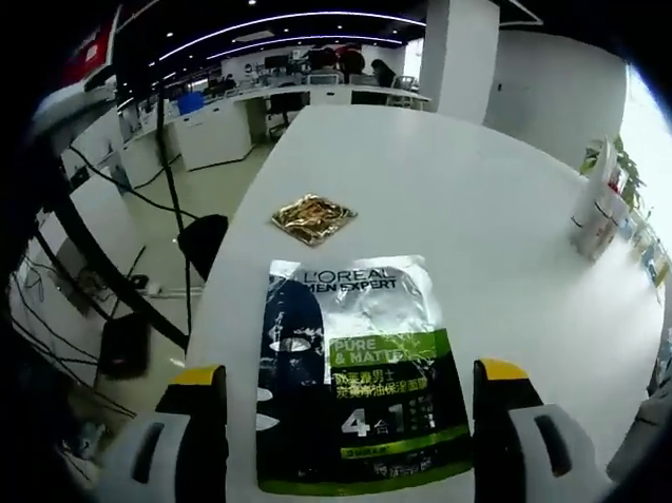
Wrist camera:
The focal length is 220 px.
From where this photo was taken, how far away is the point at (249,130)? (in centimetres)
217.3 cm
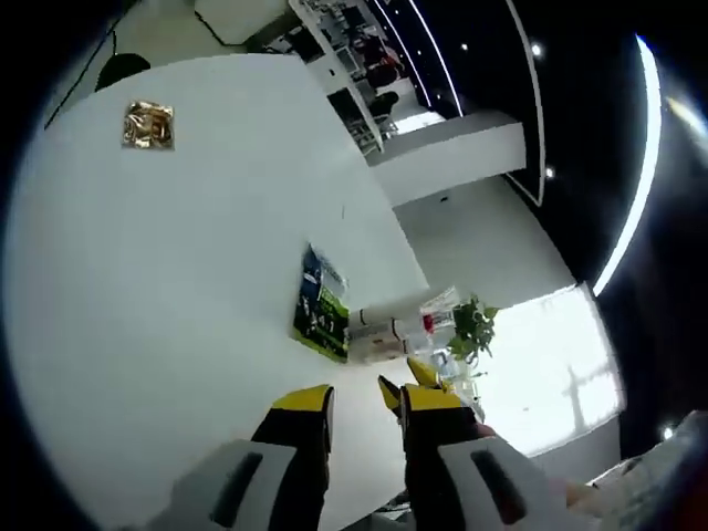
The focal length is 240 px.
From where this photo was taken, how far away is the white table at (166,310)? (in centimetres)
12.5 cm
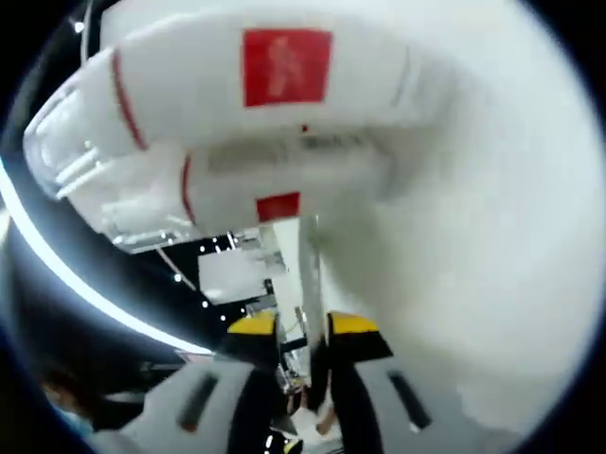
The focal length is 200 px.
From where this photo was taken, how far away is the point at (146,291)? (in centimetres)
239.1 cm
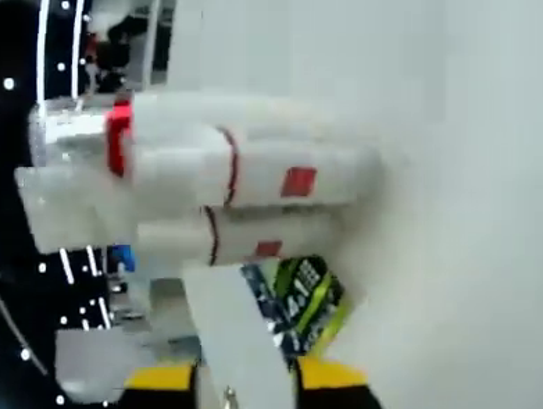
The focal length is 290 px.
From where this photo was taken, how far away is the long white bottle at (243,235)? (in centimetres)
13.9 cm
